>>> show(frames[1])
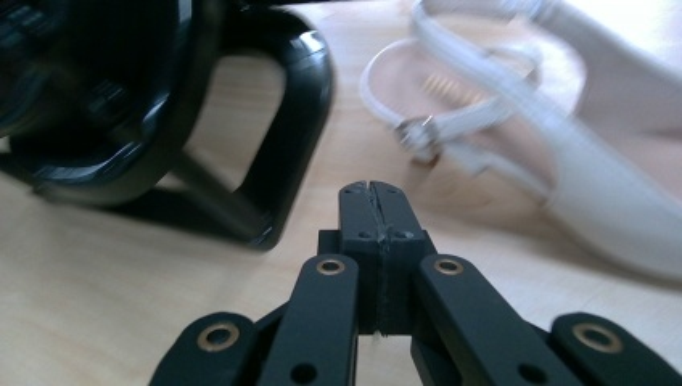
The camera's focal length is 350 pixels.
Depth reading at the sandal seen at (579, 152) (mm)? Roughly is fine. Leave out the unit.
133
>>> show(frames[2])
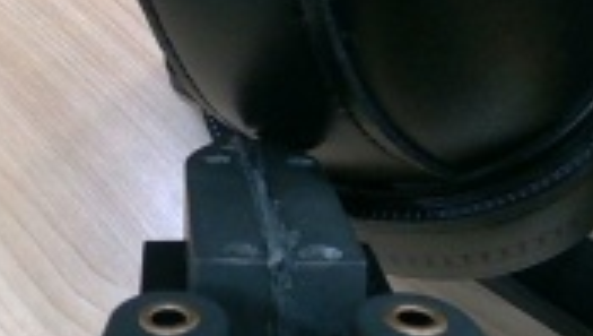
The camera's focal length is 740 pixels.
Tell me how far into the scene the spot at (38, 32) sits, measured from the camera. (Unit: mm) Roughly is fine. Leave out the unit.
328
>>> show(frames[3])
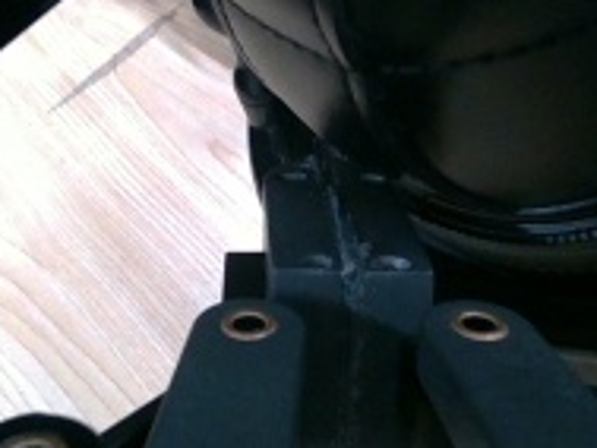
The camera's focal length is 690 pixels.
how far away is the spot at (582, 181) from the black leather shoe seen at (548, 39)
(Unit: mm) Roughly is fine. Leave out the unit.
33
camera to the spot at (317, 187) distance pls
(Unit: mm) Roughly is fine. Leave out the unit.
109
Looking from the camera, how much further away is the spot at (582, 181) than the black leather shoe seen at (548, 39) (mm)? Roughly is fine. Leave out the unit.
27
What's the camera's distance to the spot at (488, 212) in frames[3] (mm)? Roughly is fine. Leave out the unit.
94
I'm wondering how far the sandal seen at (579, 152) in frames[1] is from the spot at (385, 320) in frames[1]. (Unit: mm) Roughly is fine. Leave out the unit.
107
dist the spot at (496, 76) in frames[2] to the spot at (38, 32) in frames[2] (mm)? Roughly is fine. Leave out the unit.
267
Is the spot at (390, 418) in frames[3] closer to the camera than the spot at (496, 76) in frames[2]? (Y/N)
Y.
